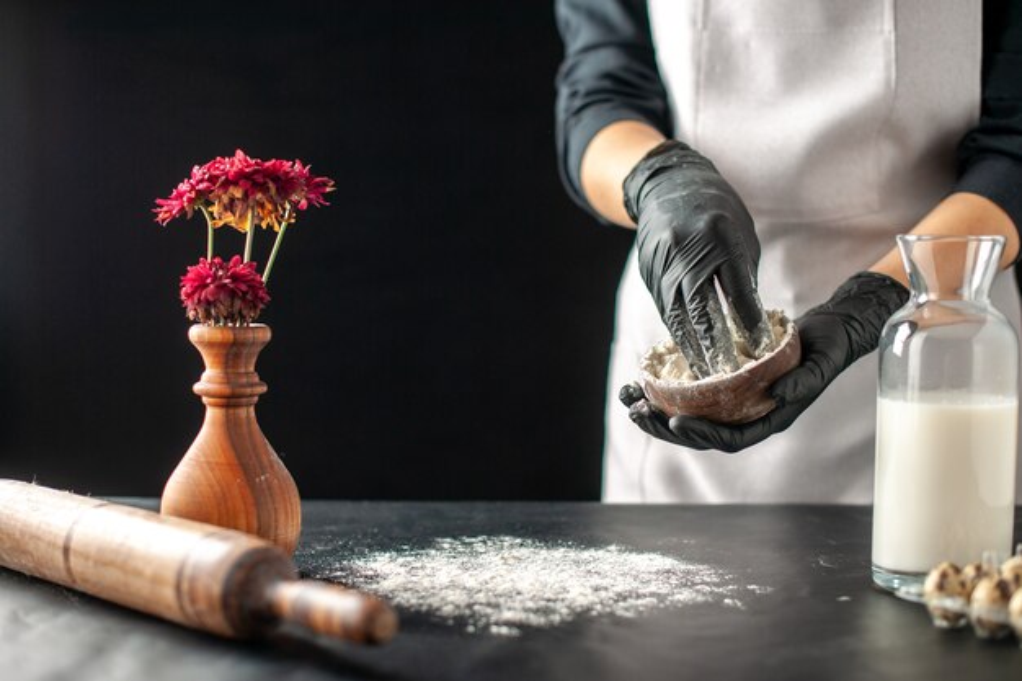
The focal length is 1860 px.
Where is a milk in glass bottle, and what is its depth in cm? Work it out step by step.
Position in the image: (946, 415)
Endpoints: (913, 588), (955, 239)
Size in the image = sqrt((955 - 913)^2 + (588 - 239)^2) = 352 px
True size ≈ 24.0 cm
Depth = focal length * true size / size in the image = 1860 * 24.0 / 352 = 126.8 cm
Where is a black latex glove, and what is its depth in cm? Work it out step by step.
Position in the image: (804, 381)
Endpoints: (666, 440), (905, 293)
Size in the image = sqrt((905 - 666)^2 + (440 - 293)^2) = 281 px
True size ≈ 22.4 cm
Depth = focal length * true size / size in the image = 1860 * 22.4 / 281 = 148.3 cm
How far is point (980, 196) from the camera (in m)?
1.727
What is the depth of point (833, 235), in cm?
186.2
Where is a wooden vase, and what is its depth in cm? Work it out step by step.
Position in the image: (234, 446)
Endpoints: (221, 327), (244, 531)
Size in the image = sqrt((244 - 221)^2 + (531 - 327)^2) = 205 px
True size ≈ 14.6 cm
Depth = focal length * true size / size in the image = 1860 * 14.6 / 205 = 132.5 cm
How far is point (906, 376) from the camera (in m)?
1.282
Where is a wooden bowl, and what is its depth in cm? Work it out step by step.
Position in the image: (722, 387)
Endpoints: (647, 397), (797, 364)
Size in the image = sqrt((797 - 647)^2 + (397 - 364)^2) = 154 px
True size ≈ 11.4 cm
Depth = focal length * true size / size in the image = 1860 * 11.4 / 154 = 137.7 cm
